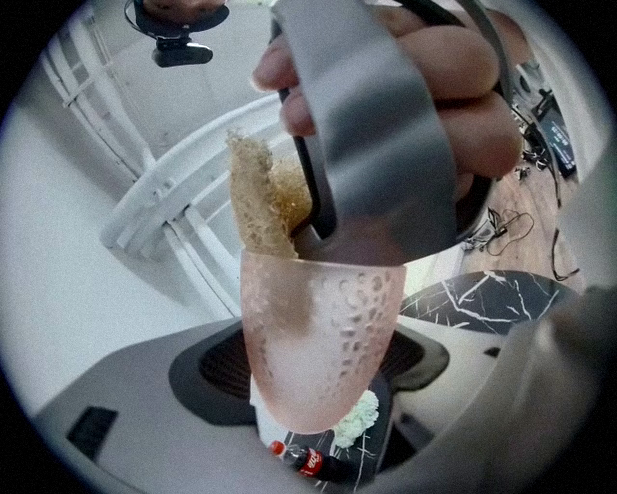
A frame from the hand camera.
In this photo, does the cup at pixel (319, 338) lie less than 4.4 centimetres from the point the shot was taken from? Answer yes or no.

no

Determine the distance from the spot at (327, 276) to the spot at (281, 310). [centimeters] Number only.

2.7

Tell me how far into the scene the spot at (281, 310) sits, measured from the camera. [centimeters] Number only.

6.2

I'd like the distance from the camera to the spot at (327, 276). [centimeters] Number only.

5.8

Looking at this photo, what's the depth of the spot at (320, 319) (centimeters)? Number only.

5.9

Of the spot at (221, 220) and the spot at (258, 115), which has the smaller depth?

spot at (258, 115)

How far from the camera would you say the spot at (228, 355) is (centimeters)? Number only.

6.4

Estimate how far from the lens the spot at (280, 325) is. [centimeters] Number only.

6.3

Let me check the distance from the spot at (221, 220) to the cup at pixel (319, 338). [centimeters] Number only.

120.1

